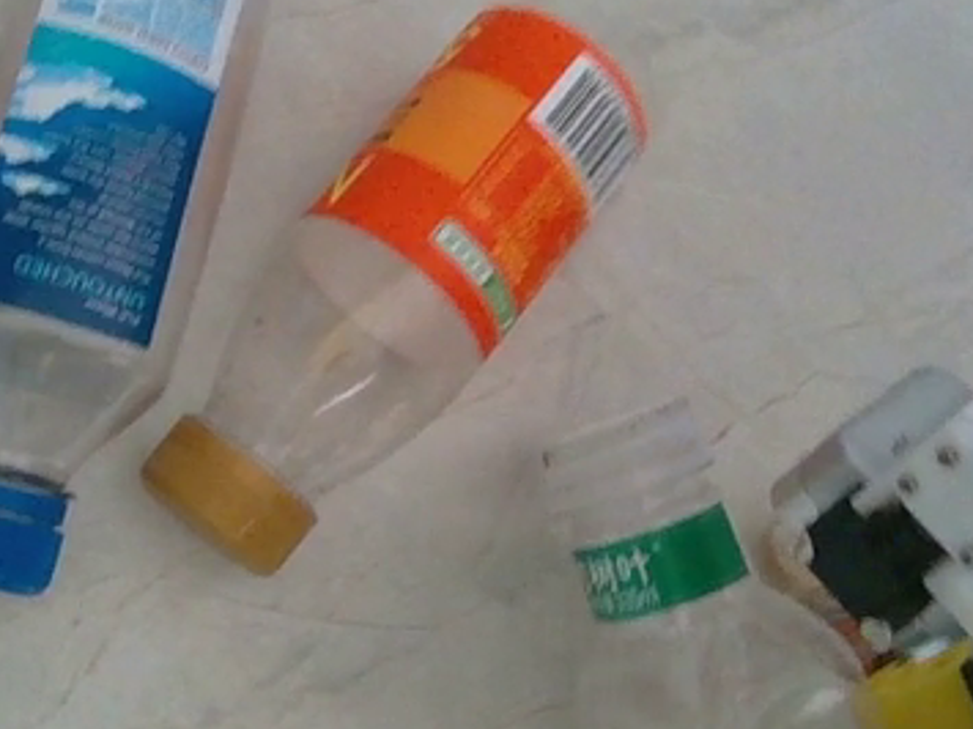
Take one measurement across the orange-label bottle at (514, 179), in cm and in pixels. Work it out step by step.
True size ≈ 5.4 cm
Edges: (411, 93), (579, 233)
Apparent size = √((579 − 411)² + (233 − 93)²) = 219 px
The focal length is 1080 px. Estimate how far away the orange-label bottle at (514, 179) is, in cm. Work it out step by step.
Depth = focal length × true size / apparent size = 1080 × 5.4 / 219 = 26.6 cm
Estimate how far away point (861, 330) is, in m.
0.360
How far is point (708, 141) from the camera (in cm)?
35.0
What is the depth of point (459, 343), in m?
0.251
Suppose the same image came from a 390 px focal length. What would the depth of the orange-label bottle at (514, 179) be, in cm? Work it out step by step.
Depth = focal length × true size / apparent size = 390 × 5.4 / 219 = 9.6 cm
